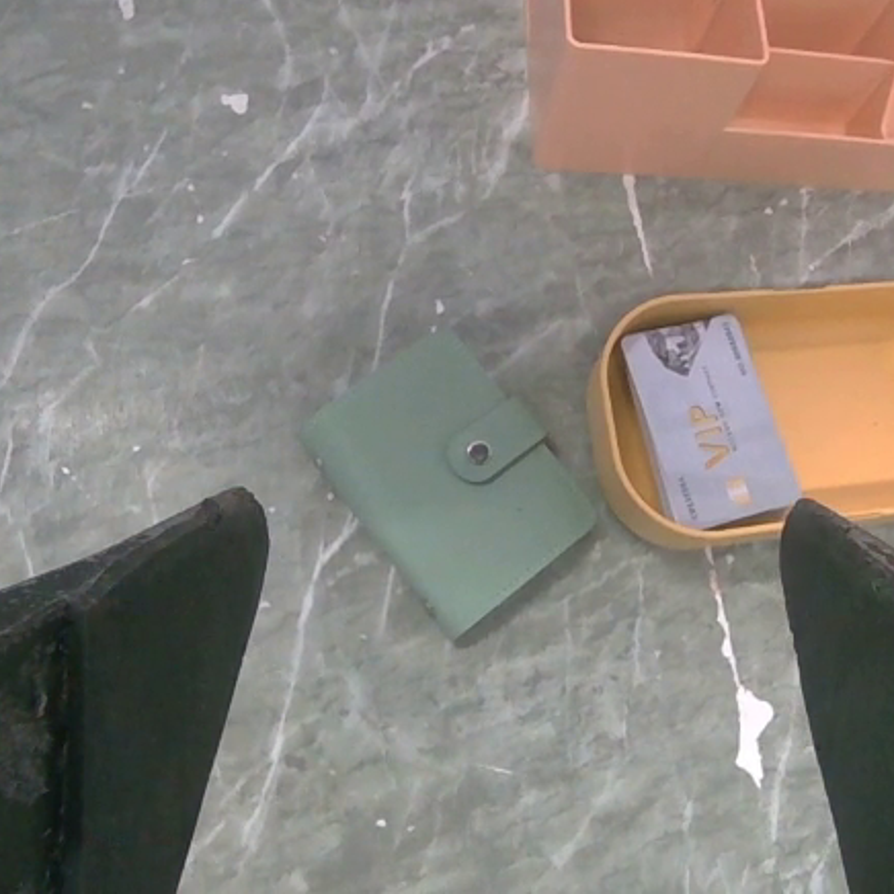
fingertips to the tray at (882, 355) along approach axis: 20.7 cm
hand lateral shift for the tray at (882, 355): right: 16.0 cm
